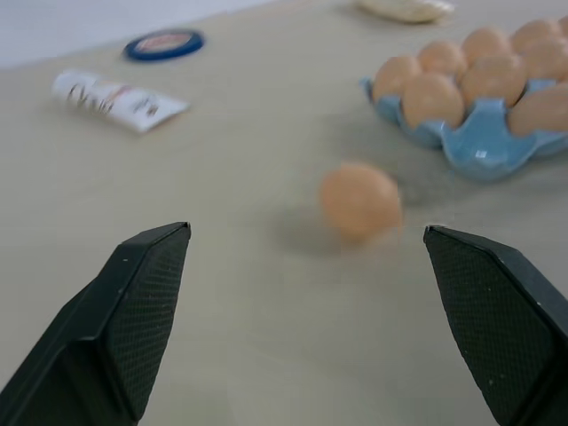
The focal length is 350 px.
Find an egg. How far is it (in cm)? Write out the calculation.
Pixel: (399, 70)
Endpoints: (374, 100), (412, 56)
Size in the image = sqrt((412 - 374)^2 + (100 - 56)^2) = 58 px
Real size ≈ 4.3 cm
Depth = focal length * real size / size in the image = 350 * 4.3 / 58 = 25.9 cm
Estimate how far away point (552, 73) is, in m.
0.246
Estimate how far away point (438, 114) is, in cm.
23.0
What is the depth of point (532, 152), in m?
0.205
